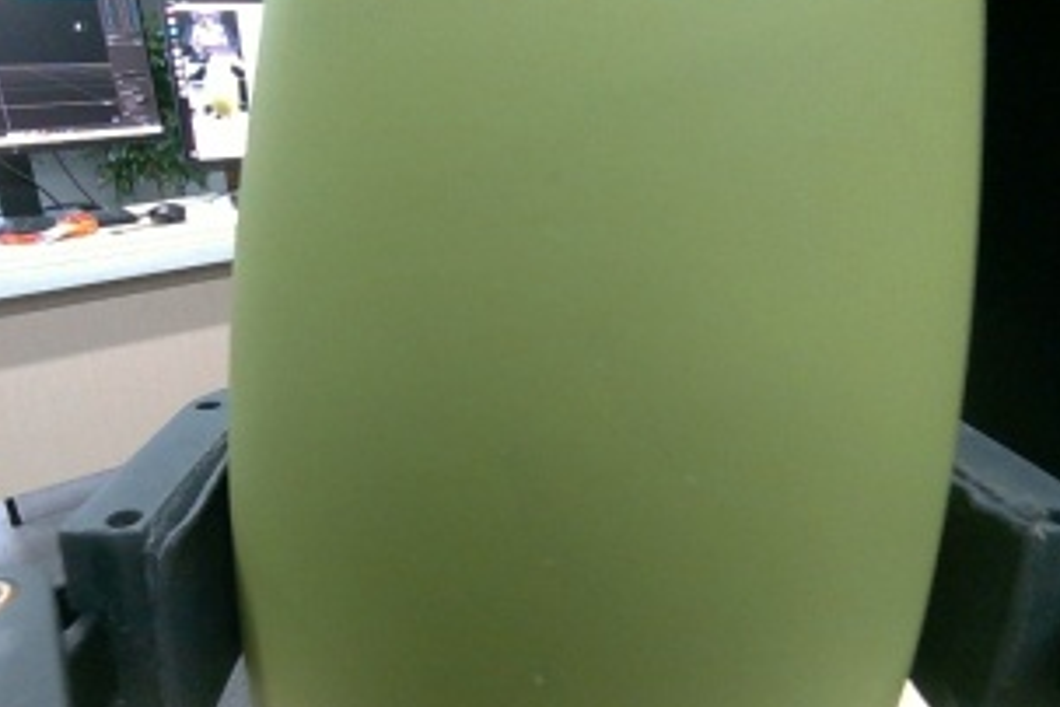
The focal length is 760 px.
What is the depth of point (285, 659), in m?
0.069
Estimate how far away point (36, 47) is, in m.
1.471
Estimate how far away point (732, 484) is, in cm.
5.4
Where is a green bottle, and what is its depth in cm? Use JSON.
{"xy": [606, 222], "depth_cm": 5.0}
